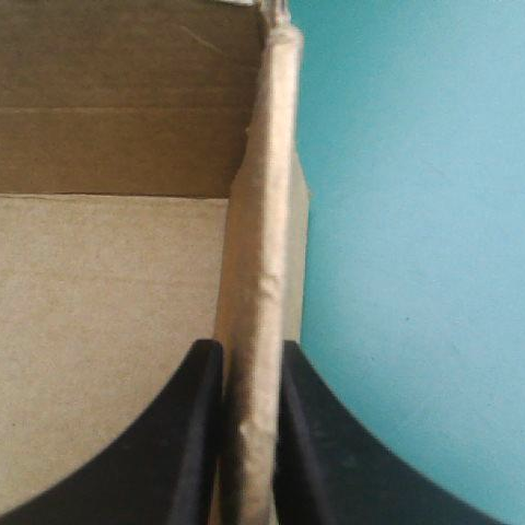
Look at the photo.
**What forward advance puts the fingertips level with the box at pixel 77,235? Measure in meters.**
0.085 meters

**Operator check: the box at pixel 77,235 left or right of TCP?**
Left

